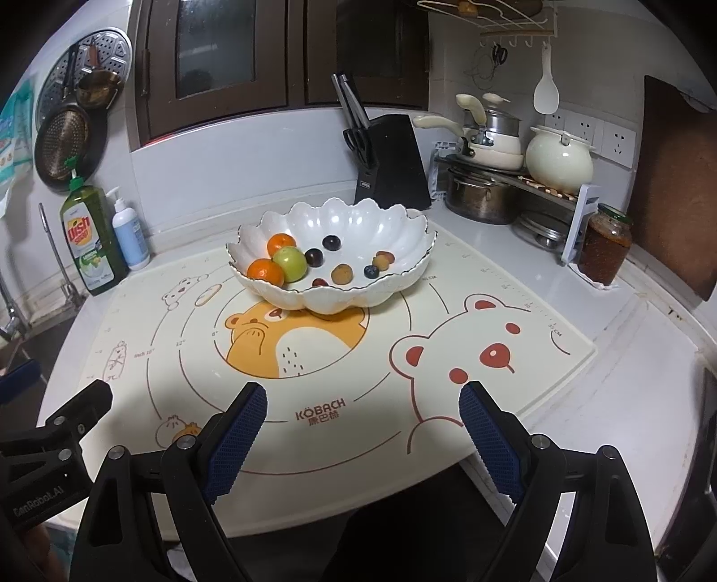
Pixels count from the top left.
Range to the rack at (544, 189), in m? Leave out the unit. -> 0.425
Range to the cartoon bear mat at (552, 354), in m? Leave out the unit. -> 0.272
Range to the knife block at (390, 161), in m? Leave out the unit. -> 0.522
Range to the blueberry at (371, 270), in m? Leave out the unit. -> 0.373
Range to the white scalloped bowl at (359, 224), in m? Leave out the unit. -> 0.467
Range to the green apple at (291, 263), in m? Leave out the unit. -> 0.352
